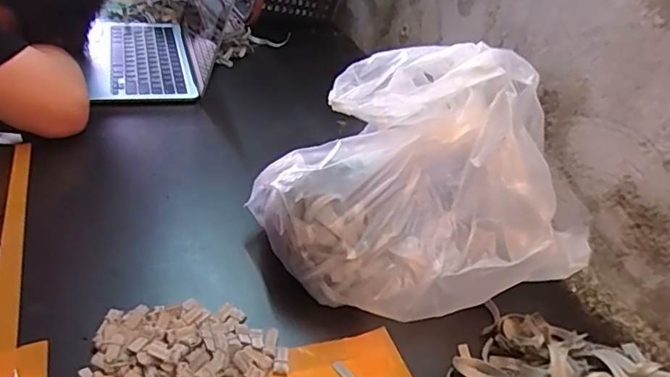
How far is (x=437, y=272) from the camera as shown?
0.476 m

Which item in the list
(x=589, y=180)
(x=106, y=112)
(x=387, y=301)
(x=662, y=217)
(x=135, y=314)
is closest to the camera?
(x=135, y=314)

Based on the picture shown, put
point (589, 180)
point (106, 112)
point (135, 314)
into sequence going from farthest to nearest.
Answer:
point (106, 112) → point (589, 180) → point (135, 314)

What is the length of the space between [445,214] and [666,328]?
0.771ft

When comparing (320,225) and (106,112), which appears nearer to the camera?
(320,225)

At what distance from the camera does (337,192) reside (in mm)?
479

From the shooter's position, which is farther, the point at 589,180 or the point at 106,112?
the point at 106,112

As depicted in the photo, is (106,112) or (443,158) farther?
(106,112)

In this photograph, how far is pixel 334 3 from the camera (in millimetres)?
1161

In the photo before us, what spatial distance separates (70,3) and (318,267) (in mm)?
529

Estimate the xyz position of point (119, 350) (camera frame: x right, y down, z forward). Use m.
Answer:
(-0.167, 0.125, 0.397)

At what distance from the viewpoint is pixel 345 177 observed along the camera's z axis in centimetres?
48.7

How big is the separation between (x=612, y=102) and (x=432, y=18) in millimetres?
358

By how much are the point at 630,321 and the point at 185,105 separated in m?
0.607

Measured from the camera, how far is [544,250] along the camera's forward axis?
48.7cm

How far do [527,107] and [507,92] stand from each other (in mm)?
56

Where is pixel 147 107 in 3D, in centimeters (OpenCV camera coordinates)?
(-27.2, -11.7, 74.5)

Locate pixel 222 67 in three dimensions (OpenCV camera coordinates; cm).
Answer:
(-20.2, -21.4, 93.1)

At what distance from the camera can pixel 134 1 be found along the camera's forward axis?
113.6cm

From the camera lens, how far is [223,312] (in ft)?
1.524

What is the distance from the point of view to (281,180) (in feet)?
1.625

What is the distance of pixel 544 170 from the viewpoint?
1.650 feet

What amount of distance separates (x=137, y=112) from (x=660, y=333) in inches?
25.76
